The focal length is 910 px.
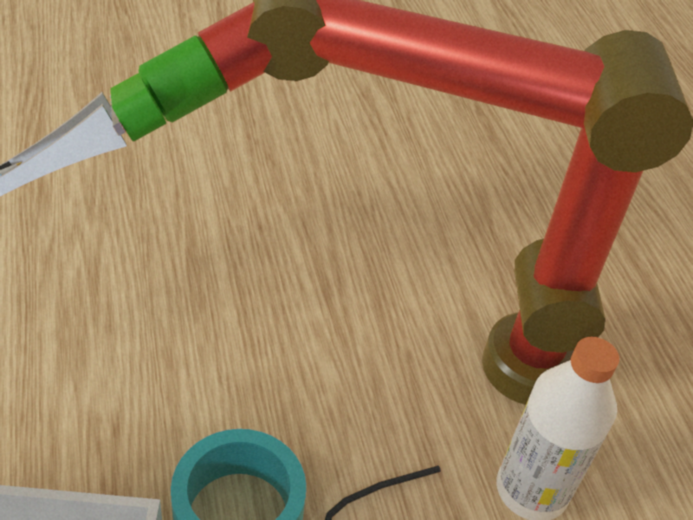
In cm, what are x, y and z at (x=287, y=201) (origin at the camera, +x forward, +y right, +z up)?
(95.9, -6.2, 6.2)

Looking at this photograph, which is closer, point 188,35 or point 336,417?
point 336,417

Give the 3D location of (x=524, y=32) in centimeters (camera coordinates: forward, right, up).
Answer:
(123.3, 24.1, 30.7)

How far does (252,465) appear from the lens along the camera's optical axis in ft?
2.374

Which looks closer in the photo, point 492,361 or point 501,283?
point 492,361

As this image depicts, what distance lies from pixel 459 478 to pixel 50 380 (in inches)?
13.99

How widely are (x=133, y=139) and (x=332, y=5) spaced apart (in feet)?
0.577

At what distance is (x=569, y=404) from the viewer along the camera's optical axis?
636 mm

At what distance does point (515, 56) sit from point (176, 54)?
250mm

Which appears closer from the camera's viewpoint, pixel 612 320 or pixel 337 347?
pixel 337 347

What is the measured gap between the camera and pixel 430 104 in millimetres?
1101

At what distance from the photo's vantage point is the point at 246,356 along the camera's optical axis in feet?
2.676

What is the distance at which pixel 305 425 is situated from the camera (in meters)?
0.772

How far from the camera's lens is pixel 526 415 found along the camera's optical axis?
677 millimetres

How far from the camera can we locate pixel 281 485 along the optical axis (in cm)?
71.3

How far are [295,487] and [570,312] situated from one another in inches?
10.00

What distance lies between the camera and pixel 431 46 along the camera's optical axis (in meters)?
0.643
